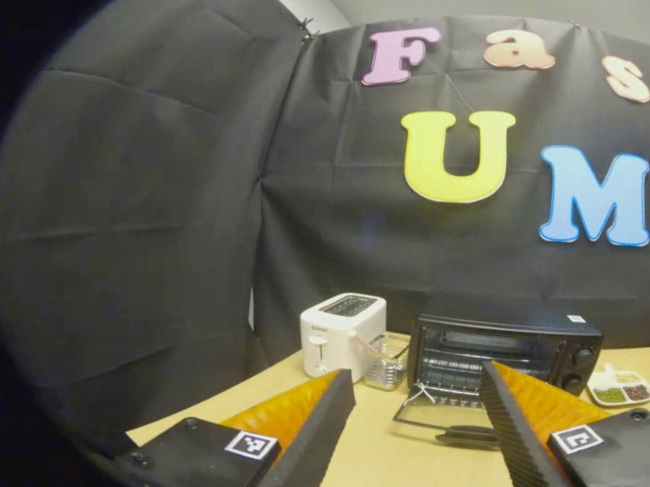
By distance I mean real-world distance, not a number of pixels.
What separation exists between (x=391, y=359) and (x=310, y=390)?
0.503 m

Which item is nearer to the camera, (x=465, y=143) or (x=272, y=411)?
(x=272, y=411)

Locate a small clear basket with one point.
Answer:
[387,365]

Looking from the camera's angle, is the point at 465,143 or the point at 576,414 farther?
the point at 465,143

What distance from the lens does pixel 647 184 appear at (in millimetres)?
432

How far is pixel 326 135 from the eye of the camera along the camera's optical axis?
98.8 centimetres

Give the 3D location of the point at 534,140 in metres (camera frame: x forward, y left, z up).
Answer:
(0.649, -0.612, 0.370)

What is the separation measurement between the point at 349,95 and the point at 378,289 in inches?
32.54

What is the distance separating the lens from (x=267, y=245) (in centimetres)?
104.7

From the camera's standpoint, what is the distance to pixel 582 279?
57.5 cm

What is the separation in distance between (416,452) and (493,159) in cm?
86.3

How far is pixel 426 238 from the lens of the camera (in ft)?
2.694

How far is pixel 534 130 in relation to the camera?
647 mm

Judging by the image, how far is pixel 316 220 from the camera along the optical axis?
992mm

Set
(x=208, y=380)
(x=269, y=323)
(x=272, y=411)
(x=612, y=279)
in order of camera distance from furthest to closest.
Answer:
(x=269, y=323), (x=208, y=380), (x=612, y=279), (x=272, y=411)

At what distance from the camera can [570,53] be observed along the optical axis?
1.704 ft

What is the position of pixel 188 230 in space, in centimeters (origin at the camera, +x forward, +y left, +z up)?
(81.1, 42.5, 4.3)

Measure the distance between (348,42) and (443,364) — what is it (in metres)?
1.438
